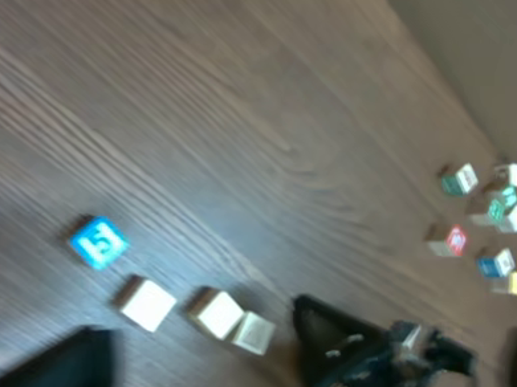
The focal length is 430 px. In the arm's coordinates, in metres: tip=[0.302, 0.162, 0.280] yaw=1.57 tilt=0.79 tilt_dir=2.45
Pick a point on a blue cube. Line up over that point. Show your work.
Blue cube: at (100, 244)
Going straight down, the gripper lands at: (93, 277)
Gap right in the picture ≈ -0.001 m
Gap up in the picture ≈ 0.025 m
Picture right, in the arm's axes = (cos(yaw), sin(yaw)) = (cos(1.57), sin(1.57)) = (0.001, 1.000)
Picture up, in the arm's axes = (-sin(yaw), cos(yaw)) = (-1.000, 0.001)
Move = gap right · picture right + gap up · picture up = -0.001 · (0.001, 1.000) + 0.025 · (-1.000, 0.001) = (-0.025, -0.001) m
Goal = tip + move = (0.302, 0.162) + (-0.025, -0.001) = (0.277, 0.161) m
Length of the move = √((-0.025)² + (-0.001)²) = 0.025 m
Lined up before moving (within 0.02 m)? 0.025 ≥ 0.02, so no
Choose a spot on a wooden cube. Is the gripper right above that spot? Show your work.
Wooden cube: at (215, 312)
Going straight down, the gripper lands at: (93, 277)
Gap right in the picture ≈ 0.090 m
Gap up in the picture ≈ -0.029 m
Picture right, in the arm's axes = (cos(yaw), sin(yaw)) = (cos(1.57), sin(1.57)) = (0.001, 1.000)
Picture up, in the arm's axes = (-sin(yaw), cos(yaw)) = (-1.000, 0.001)
Move = gap right · picture right + gap up · picture up = 0.090 · (0.001, 1.000) + (-0.029) · (-1.000, 0.001) = (0.029, 0.090) m
Goal = tip + move = (0.302, 0.162) + (0.029, 0.090) = (0.331, 0.252) m
Length of the move = √(0.029² + 0.090²) = 0.095 m
Lined up (within 0.02 m)? 0.095 ≥ 0.02, so no
